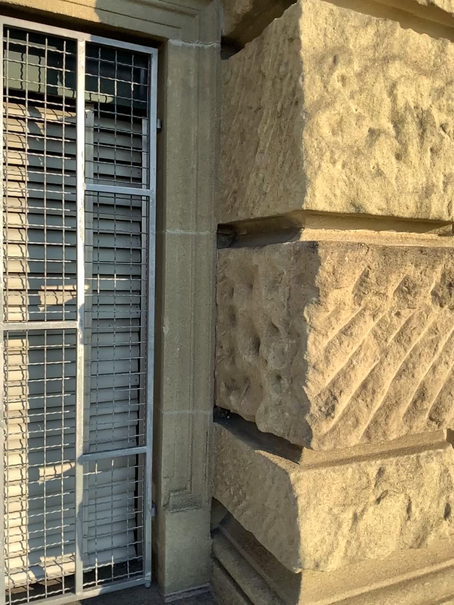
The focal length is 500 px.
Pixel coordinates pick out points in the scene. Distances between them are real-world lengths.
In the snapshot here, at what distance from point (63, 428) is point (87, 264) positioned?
477 mm

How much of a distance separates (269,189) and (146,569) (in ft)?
3.70

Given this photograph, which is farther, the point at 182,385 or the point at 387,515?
the point at 182,385

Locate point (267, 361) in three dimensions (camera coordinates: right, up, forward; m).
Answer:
(0.10, -0.15, 1.17)

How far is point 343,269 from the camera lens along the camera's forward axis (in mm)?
1041

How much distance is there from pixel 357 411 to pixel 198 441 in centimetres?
53

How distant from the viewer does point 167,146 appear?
1.39 m

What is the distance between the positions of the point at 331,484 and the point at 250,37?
1.11 metres

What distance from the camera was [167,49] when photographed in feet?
4.46

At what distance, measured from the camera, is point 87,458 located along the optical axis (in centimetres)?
147

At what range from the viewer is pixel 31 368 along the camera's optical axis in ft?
4.49

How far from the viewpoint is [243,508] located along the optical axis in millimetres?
1307

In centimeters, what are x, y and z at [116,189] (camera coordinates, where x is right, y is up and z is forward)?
(-32, 31, 144)

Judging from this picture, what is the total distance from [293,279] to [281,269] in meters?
0.04

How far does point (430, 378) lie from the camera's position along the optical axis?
3.85 ft

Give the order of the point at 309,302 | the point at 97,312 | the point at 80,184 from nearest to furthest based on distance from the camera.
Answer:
1. the point at 309,302
2. the point at 80,184
3. the point at 97,312

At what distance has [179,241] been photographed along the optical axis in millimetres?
1411

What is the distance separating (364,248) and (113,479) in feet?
3.34

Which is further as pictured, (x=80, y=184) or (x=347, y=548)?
(x=80, y=184)

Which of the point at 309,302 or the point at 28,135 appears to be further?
the point at 28,135

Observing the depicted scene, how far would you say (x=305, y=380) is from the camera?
1.06 m

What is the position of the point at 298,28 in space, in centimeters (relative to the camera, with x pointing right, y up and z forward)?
(15, 56, 105)

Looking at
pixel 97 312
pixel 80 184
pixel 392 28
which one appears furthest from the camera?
pixel 97 312
